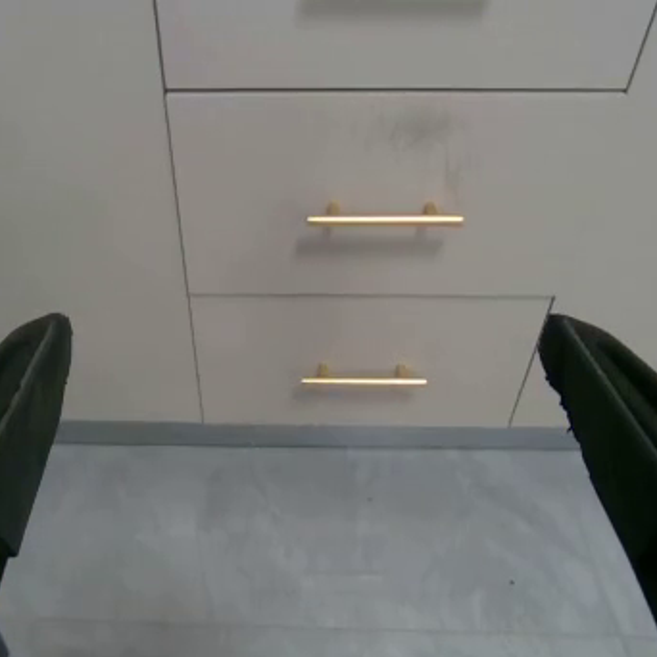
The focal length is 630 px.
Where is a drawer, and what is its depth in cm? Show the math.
Pixel: (462, 339)
Edge pixels: (198, 359), (526, 362)
Span in the image = √((526 − 198)² + (362 − 359)²) = 328 px
Actual span ≈ 39.5 cm
Distance = focal length × actual span / span in the image = 630 × 39.5 / 328 = 75.9 cm
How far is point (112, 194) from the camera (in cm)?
59.8
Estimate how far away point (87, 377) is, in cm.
78.3
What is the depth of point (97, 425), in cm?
84.9
